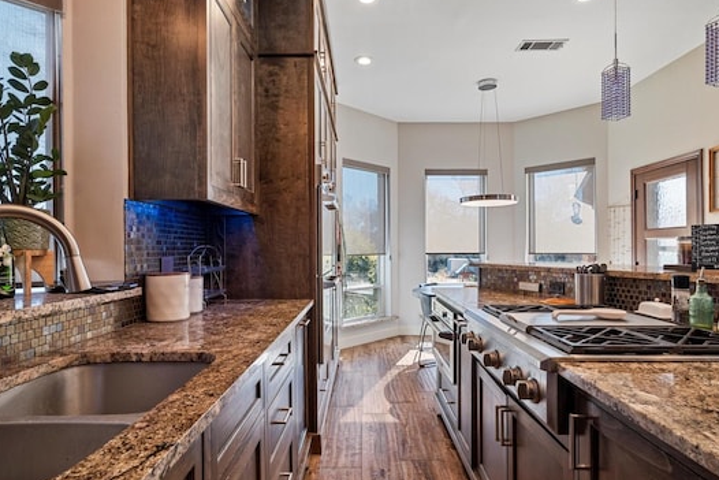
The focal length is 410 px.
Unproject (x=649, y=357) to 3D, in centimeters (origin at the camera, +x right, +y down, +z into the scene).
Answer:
(76, 31, 106)

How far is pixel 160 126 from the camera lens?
169cm

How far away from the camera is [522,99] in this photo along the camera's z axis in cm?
503

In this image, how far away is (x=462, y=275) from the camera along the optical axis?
5.85 metres

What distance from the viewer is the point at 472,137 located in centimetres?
591

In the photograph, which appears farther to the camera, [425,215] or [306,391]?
[425,215]

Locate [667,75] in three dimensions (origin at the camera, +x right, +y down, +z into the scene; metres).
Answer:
(3.13, -1.66, 4.19)

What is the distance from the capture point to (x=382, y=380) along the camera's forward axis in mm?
3812

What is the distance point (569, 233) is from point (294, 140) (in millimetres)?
4417

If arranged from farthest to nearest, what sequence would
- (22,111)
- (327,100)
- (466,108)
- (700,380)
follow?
1. (466,108)
2. (327,100)
3. (22,111)
4. (700,380)

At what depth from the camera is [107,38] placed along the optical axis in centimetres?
169

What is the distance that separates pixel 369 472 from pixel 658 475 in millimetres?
1800

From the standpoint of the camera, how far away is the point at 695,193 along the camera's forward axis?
3912 millimetres

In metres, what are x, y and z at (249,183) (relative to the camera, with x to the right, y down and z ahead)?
(-0.59, -0.30, 2.23)

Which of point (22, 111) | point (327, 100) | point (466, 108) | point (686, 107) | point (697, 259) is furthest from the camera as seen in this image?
point (466, 108)

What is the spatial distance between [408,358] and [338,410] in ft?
5.40

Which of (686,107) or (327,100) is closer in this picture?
(327,100)

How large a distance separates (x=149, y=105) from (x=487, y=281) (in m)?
2.50

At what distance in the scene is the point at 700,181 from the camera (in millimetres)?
3833

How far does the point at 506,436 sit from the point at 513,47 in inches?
137

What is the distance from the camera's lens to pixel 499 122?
19.2ft

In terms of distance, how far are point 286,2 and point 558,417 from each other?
2516 mm

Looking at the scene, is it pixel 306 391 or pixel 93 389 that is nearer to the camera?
pixel 93 389
